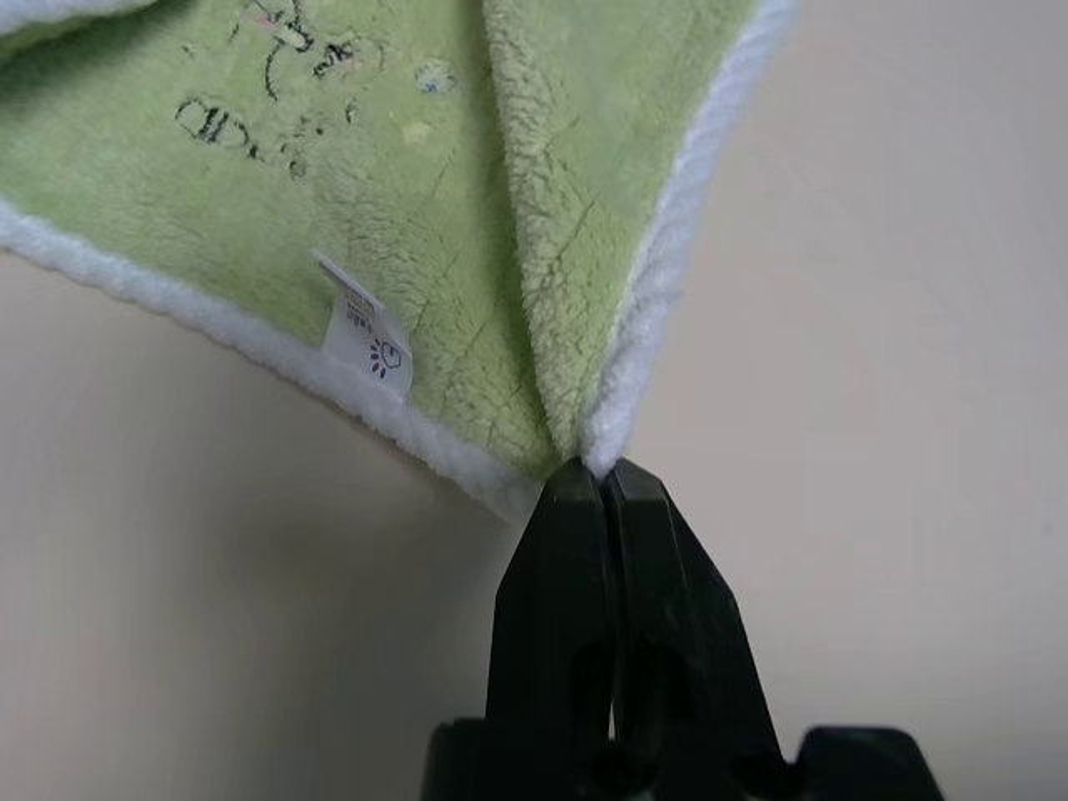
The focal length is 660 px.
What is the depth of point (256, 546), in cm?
16.6
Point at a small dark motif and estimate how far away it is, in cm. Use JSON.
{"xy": [269, 100], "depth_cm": 17.0}
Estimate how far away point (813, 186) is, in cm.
19.9
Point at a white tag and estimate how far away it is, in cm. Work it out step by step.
Location: (359, 342)
Edges: (333, 358), (381, 305)
Apparent size = √((381 - 333)² + (358 - 305)²) = 72 px
True size ≈ 1.7 cm
Distance from the camera = focal length × true size / apparent size = 660 × 1.7 / 72 = 15.6 cm
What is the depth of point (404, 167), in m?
0.168
